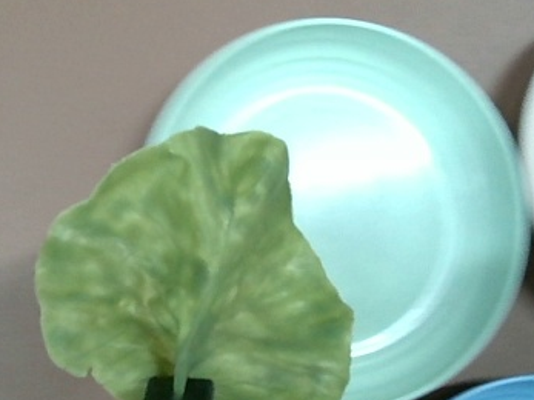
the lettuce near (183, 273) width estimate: 8.1 cm
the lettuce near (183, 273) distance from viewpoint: 15.2 cm
